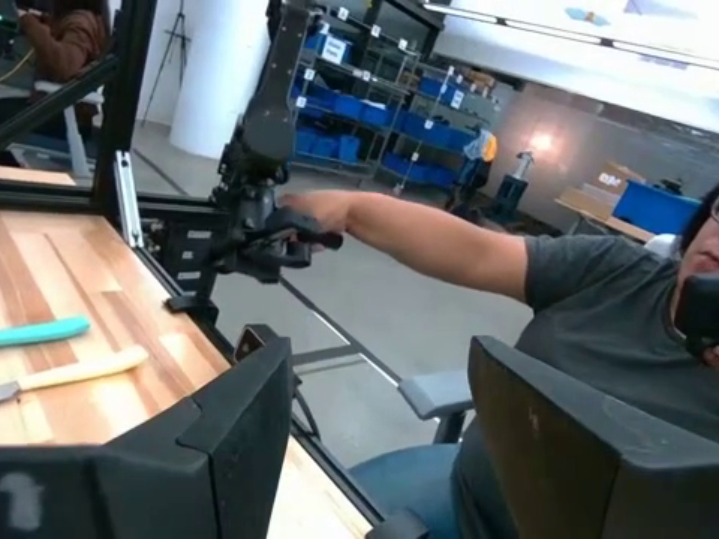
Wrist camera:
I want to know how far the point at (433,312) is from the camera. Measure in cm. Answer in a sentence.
The distance from the camera to the point at (433,312) is 319.8 cm.

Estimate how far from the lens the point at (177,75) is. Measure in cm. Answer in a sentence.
Looking through the camera, the point at (177,75) is about 429.4 cm away.

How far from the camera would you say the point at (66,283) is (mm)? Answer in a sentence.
The distance from the camera to the point at (66,283) is 545 mm.

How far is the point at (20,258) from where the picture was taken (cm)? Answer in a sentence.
The camera is separated from the point at (20,258) by 55.7 cm.

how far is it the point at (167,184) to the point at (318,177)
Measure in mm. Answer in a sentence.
The Euclidean distance from the point at (167,184) to the point at (318,177) measures 2147 mm.

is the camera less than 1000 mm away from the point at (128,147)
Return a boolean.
true

